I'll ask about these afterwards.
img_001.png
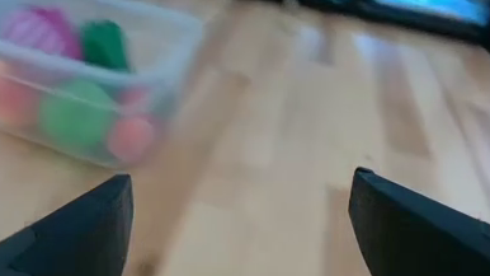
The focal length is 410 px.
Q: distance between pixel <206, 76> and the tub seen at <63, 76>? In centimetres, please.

20.6

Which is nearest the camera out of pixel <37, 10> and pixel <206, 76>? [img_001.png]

pixel <37, 10>

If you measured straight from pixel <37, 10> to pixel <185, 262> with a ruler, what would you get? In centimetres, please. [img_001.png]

18.2

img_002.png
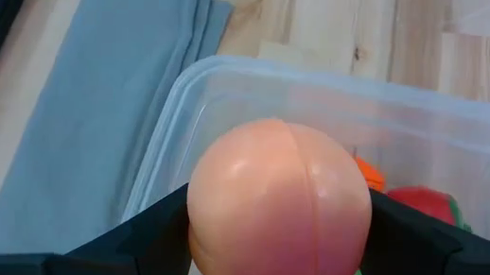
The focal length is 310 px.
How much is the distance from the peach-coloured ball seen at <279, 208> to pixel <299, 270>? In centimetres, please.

1.6

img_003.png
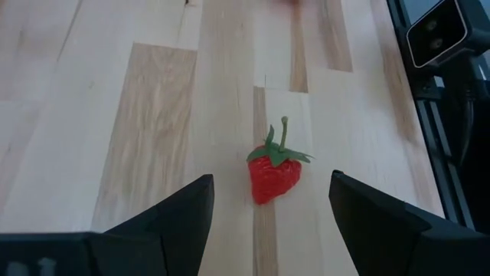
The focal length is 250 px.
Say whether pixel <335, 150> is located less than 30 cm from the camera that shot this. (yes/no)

Yes

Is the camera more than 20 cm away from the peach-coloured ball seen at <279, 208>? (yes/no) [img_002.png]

No

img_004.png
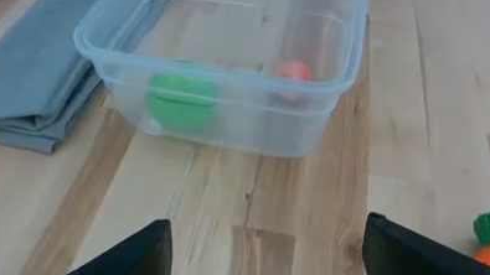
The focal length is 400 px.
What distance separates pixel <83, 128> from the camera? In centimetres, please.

31.2

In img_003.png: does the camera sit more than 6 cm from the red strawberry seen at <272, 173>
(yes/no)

Yes

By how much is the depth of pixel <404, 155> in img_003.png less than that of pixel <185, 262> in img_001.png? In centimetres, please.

4.4

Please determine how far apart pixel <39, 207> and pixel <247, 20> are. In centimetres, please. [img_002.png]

20.9

